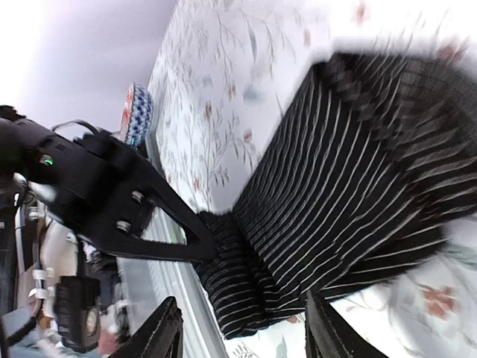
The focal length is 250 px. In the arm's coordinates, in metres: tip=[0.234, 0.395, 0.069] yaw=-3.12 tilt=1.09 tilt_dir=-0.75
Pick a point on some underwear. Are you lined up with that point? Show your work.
Underwear: pixel (358, 179)
Spot straight below the gripper: (313, 289)
Gap right in the picture ≈ 0.030 m
Gap up in the picture ≈ 0.051 m
Picture right, in the arm's axes = (cos(yaw), sin(yaw)) = (cos(-3.12), sin(-3.12)) = (-1.000, -0.022)
Picture up, in the arm's axes = (-sin(yaw), cos(yaw)) = (0.022, -1.000)
Move = gap right · picture right + gap up · picture up = 0.030 · (-1.000, -0.022) + 0.051 · (0.022, -1.000) = (-0.029, -0.052) m
Target = tip + move = (0.234, 0.395) + (-0.029, -0.052) = (0.205, 0.343) m
Length of the move = √((-0.029)² + (-0.052)²) = 0.060 m
Lined up (within 0.02 m)? 0.060 ≥ 0.02, so no
